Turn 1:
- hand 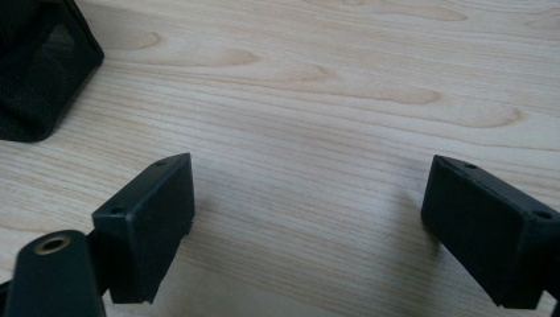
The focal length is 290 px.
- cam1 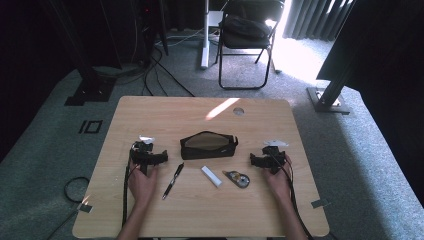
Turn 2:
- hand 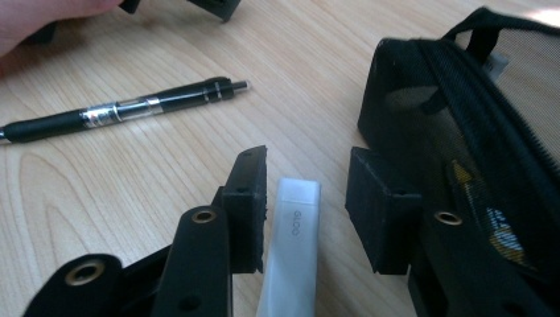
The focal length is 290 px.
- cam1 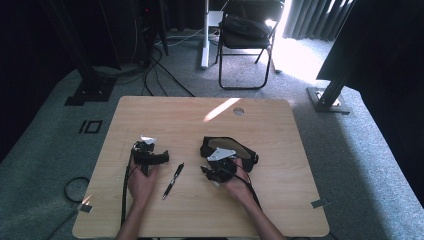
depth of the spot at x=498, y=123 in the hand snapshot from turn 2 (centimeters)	7.7
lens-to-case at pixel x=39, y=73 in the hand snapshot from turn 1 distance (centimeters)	10.6
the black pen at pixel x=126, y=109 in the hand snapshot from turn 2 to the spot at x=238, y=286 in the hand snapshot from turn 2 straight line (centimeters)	11.5
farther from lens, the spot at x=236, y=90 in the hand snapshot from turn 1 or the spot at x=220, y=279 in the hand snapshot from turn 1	spot at x=236, y=90 in the hand snapshot from turn 1
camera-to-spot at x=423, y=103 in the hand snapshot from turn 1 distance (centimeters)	12.3
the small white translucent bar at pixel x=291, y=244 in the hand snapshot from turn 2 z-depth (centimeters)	11.3
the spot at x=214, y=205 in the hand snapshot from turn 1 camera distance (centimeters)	10.2
